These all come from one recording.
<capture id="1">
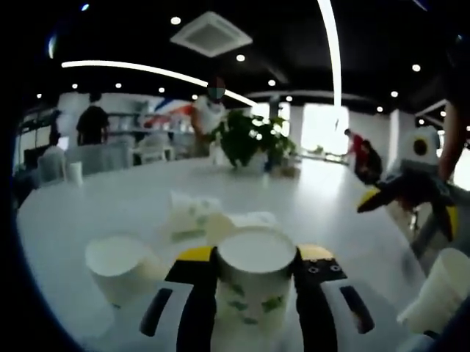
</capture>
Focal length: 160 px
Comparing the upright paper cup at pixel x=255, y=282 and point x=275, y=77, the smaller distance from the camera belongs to the upright paper cup at pixel x=255, y=282.
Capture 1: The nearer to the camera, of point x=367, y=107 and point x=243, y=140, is point x=243, y=140.
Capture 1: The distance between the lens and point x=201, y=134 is 144 cm.
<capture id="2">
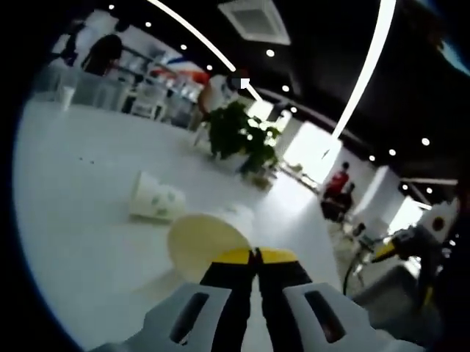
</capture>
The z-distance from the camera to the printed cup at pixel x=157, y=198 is 19 cm.
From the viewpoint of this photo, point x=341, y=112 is 355 cm away.
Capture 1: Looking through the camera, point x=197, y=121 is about 143 cm away.
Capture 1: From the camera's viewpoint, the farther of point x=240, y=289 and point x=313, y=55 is point x=313, y=55.
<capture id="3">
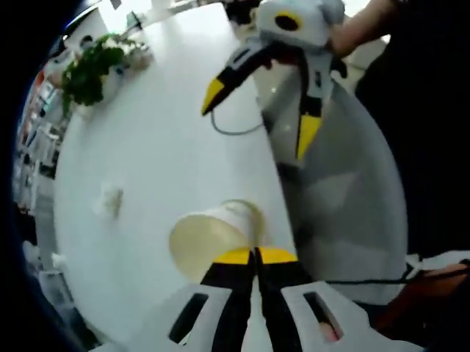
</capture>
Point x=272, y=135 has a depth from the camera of 32 cm.
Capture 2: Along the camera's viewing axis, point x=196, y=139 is 70 cm out.
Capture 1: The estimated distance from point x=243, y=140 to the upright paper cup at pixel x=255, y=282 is 60 cm.
